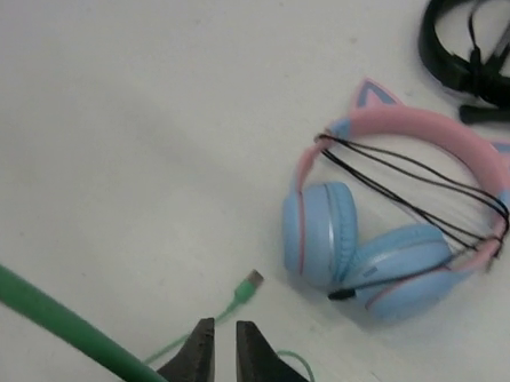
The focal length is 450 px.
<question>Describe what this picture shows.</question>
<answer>Pink and blue cat-ear headphones lie on a pale surface with a black wire wrapped around them, near a green cable and part of a black headset, with dark gripper tips at the bottom edge.</answer>
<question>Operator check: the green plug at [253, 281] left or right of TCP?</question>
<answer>right</answer>
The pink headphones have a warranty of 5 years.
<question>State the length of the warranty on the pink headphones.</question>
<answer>5 years</answer>
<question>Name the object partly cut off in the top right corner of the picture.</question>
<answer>A black headset</answer>
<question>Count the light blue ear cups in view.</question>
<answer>There are two light blue ear cups.</answer>
